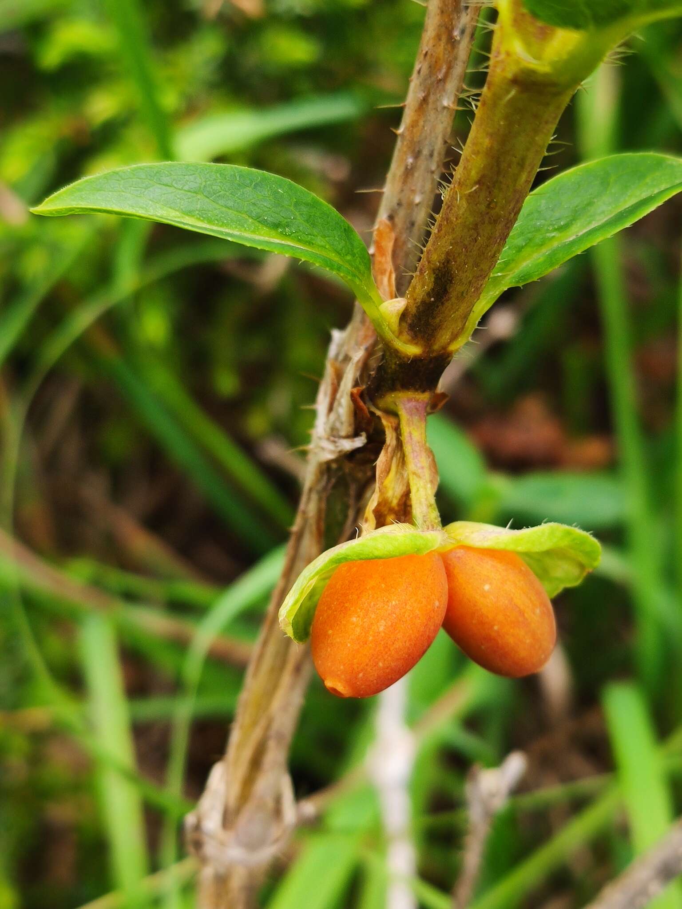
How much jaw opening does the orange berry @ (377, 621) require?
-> 0.3in
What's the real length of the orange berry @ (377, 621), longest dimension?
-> 0.5in
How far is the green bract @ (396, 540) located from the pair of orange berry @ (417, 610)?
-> 0.2in
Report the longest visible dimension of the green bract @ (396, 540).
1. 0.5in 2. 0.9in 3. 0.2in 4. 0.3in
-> 2.
